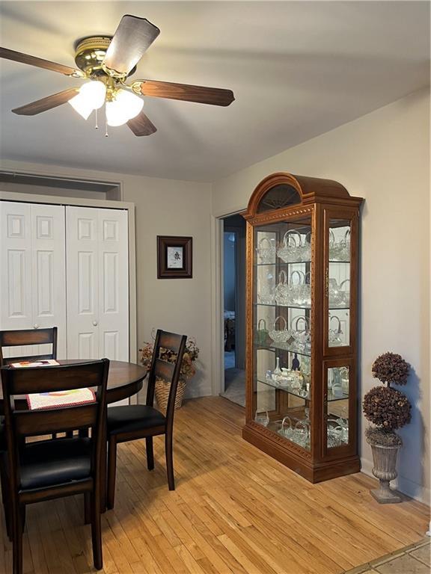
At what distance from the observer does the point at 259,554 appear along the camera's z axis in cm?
219

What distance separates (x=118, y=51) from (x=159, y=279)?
11.1ft

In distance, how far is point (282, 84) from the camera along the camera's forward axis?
258cm

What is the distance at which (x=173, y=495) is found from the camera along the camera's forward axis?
281 centimetres

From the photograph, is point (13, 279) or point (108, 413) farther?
point (13, 279)

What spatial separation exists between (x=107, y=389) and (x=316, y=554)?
4.56 ft

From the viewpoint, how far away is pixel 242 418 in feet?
14.4

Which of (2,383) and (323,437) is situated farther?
(323,437)

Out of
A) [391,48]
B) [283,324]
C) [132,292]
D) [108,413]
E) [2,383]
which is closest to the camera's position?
[2,383]

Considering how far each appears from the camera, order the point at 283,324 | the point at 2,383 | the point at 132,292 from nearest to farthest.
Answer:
the point at 2,383 → the point at 283,324 → the point at 132,292

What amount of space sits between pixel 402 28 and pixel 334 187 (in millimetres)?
1244

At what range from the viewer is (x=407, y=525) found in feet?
8.05

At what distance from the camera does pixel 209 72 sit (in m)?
2.44

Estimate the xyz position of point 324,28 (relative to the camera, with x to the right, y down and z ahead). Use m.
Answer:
(0.50, -1.19, 1.97)

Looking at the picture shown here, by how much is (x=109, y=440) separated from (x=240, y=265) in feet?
14.5

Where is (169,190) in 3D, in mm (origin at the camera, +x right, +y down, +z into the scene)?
(-539, -1127, 5043)

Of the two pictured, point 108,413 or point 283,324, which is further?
point 283,324

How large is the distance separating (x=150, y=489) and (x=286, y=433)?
112 cm

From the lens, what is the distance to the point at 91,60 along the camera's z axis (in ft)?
6.96

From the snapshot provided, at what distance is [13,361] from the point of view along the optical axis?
3221mm

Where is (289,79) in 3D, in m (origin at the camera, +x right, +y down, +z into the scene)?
(0.43, -1.21, 2.51)

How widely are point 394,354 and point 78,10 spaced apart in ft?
8.43

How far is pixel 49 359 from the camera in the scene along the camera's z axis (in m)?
3.32
